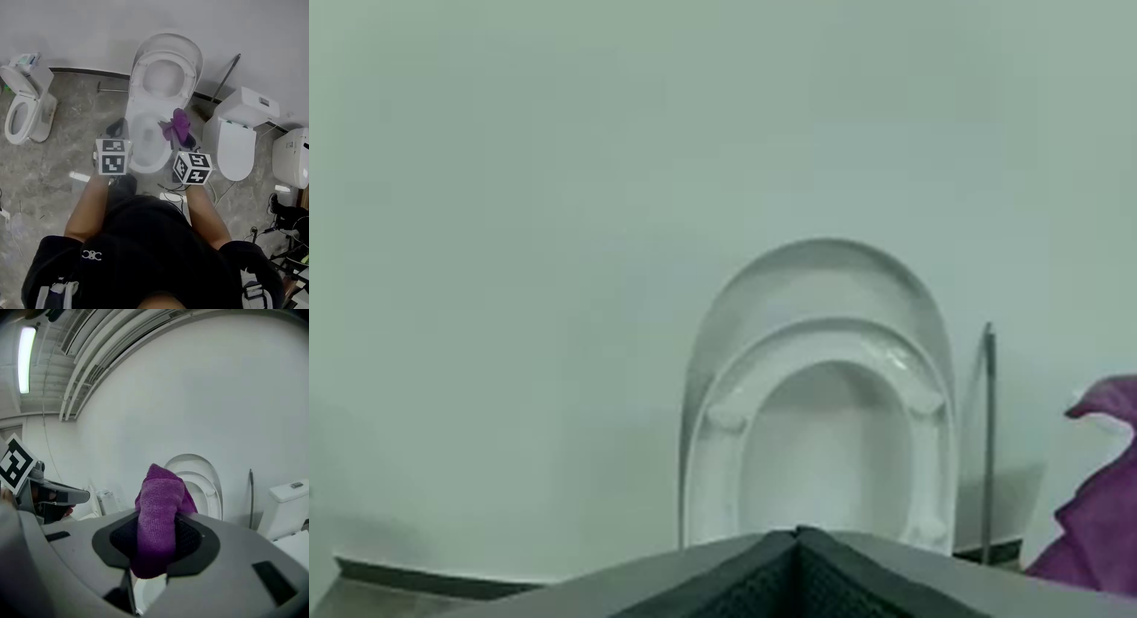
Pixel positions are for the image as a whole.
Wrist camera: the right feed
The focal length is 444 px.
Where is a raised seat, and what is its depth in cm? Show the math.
Location: (824, 414)
Opposite edges: (682, 389), (949, 399)
Apparent span = sqrt((949 - 682)^2 + (399 - 389)^2) = 267 px
True span ≈ 34.7 cm
Distance from the camera = focal length * true span / apparent span = 444 * 34.7 / 267 = 57.7 cm
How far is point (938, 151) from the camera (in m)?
0.848
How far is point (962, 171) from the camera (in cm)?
86.6
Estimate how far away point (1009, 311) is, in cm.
97.0
